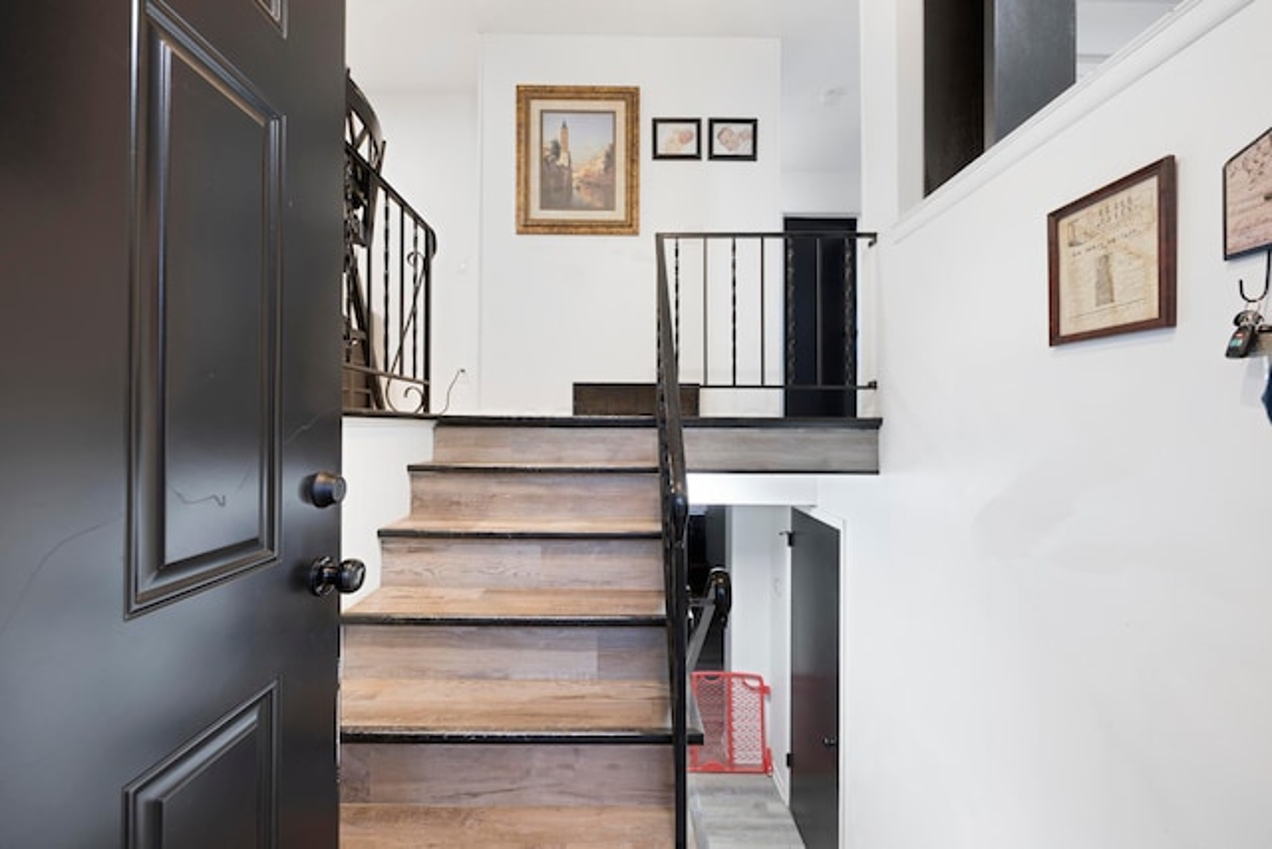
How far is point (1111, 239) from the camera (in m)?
1.32
